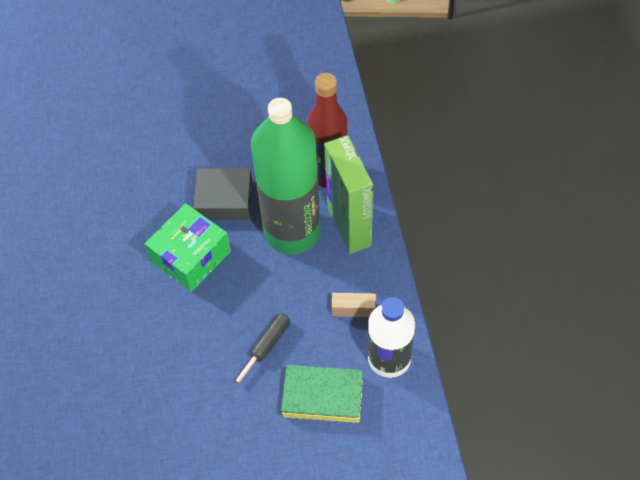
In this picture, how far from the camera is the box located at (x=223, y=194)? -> Looks like 1.65 m.
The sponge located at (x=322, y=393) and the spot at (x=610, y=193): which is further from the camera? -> The spot at (x=610, y=193) is deeper.
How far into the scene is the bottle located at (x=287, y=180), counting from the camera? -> I'd estimate 1.46 m.
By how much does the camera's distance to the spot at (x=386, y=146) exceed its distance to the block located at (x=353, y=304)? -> About 1.04 m.
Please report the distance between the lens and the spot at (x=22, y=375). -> The depth is 1.55 m.
